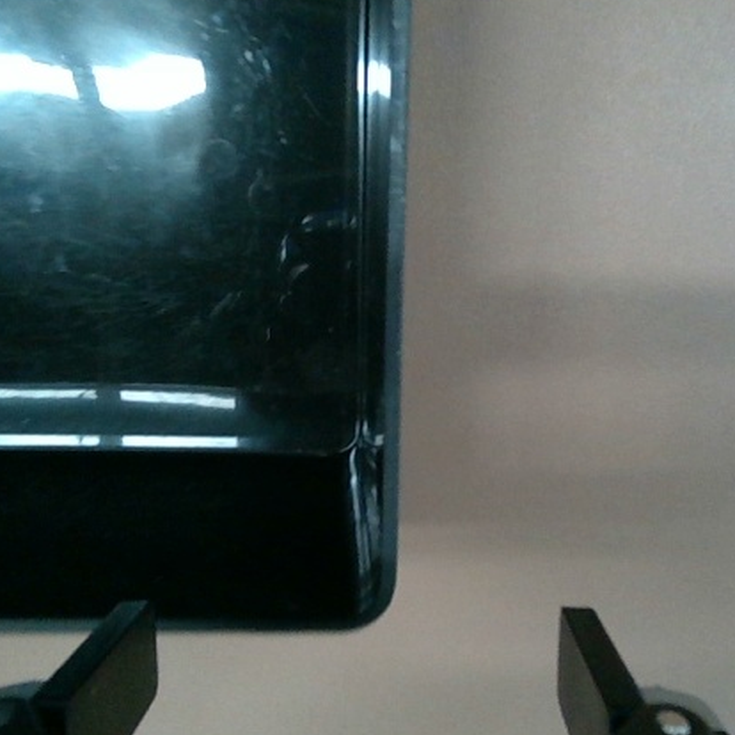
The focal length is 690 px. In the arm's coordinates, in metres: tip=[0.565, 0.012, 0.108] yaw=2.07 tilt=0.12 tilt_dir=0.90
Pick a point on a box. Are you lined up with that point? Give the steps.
Box: at (105, 212)
Where the gripper would land: (364, 550)
Gap right in the picture ≈ -0.088 m
Gap up in the picture ≈ 0.097 m
Picture right, in the arm's axes = (cos(yaw), sin(yaw)) = (cos(2.07), sin(2.07)) = (-0.479, 0.878)
Picture up, in the arm's axes = (-sin(yaw), cos(yaw)) = (-0.878, -0.479)
Move = gap right * picture right + gap up * picture up = -0.088 * (-0.479, 0.878) + 0.097 * (-0.878, -0.479) = (-0.043, -0.124) m
New position = tip + move = (0.565, 0.012) + (-0.043, -0.124) = (0.522, -0.112) m
Length of the move = sqrt((-0.043)^2 + (-0.124)^2) = 0.131 m
Lined up (within 0.02 m)? 0.131 >= 0.02, so no
